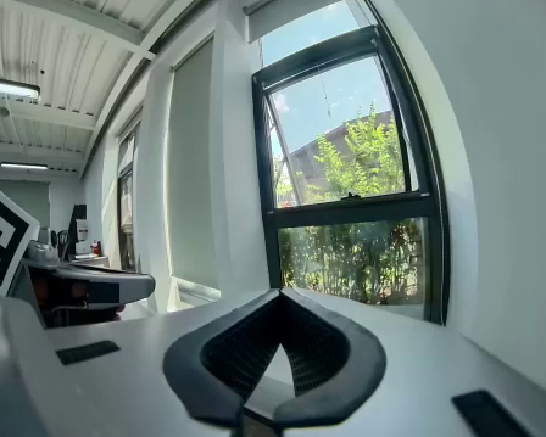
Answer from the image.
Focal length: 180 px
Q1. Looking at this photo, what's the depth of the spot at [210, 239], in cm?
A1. Roughly 109 centimetres from the viewpoint.

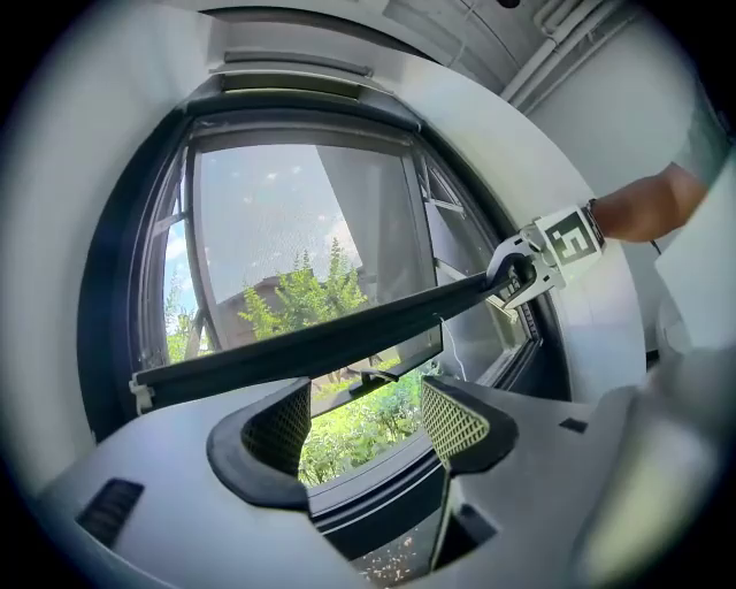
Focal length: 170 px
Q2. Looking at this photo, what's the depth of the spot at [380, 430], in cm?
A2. Roughly 46 centimetres from the viewpoint.

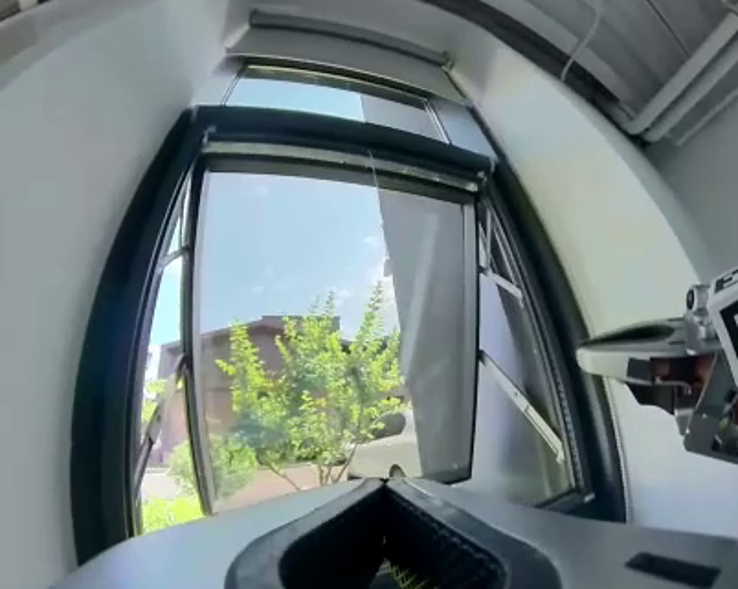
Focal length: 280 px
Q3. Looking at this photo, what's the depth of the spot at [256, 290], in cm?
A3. Roughly 56 centimetres from the viewpoint.

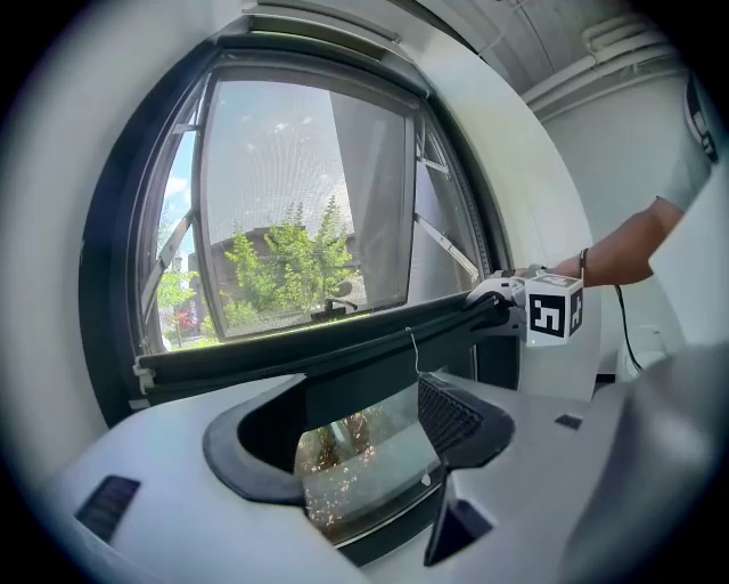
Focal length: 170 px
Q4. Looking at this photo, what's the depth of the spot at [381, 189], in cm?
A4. Roughly 56 centimetres from the viewpoint.

